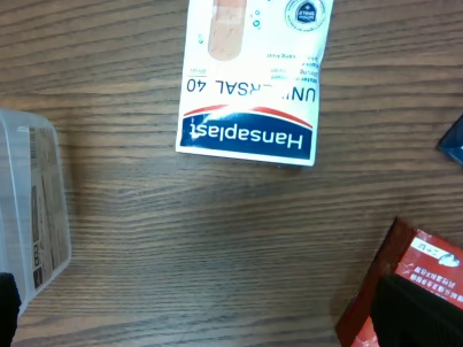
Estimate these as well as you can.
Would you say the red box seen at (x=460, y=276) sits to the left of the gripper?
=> nope
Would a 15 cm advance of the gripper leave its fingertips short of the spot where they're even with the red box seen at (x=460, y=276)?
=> nope
